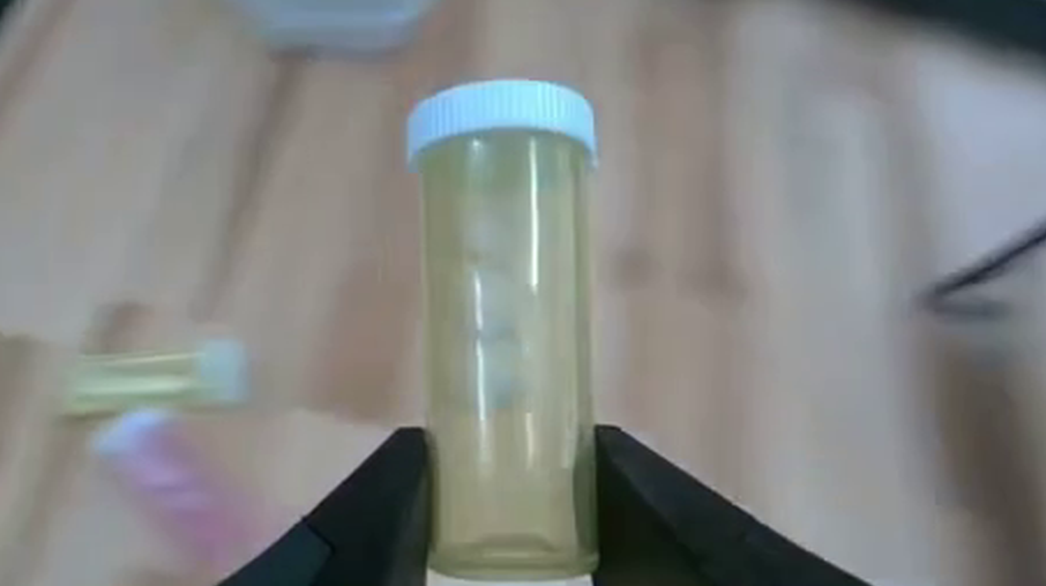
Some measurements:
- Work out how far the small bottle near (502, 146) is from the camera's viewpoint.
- Roughly 3.8 inches.
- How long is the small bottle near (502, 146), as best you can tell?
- Roughly 2.4 inches.
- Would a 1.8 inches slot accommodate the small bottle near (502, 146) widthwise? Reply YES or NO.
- YES.
